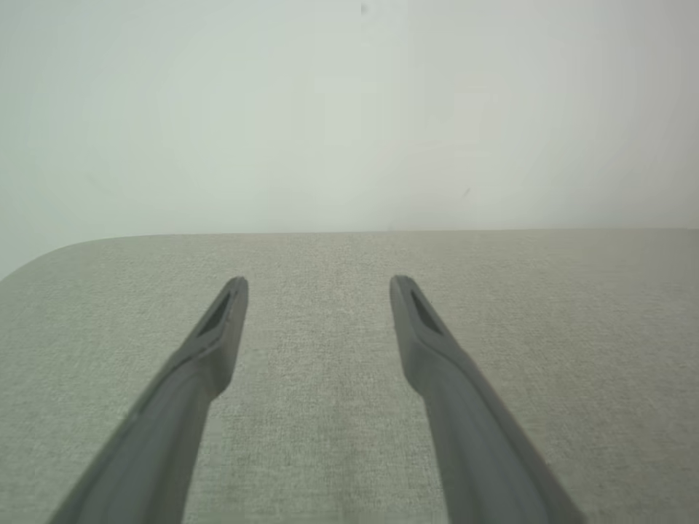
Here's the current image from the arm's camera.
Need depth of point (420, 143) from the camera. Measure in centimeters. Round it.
Around 57 cm.
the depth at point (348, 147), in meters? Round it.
Around 0.56 m.
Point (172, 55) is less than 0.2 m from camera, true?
No.
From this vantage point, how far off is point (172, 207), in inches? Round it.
Around 23 in.
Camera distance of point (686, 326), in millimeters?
Around 293 mm.
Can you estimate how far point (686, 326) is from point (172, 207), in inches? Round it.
Around 26 in.
